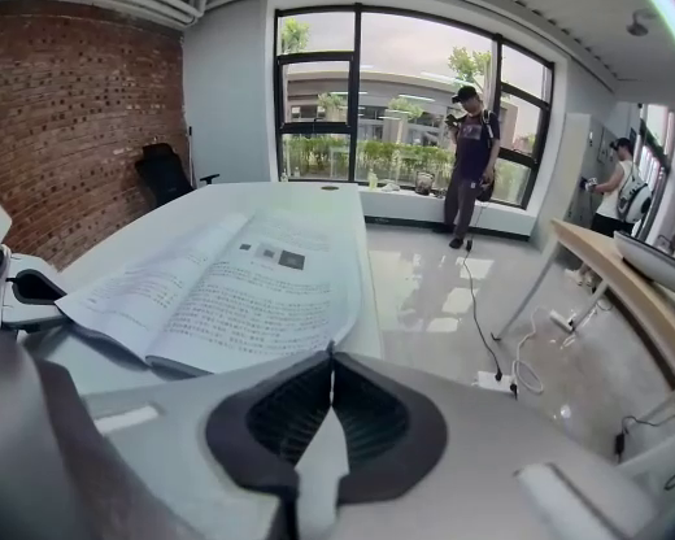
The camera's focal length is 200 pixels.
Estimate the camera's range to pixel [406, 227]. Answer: 225.5 centimetres.
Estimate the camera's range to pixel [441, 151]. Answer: 200.4 centimetres.
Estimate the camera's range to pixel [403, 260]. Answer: 173.0 centimetres.
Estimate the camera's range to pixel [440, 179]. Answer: 220.5 centimetres.
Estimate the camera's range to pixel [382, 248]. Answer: 187.0 centimetres.
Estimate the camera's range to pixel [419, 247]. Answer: 191.6 centimetres.
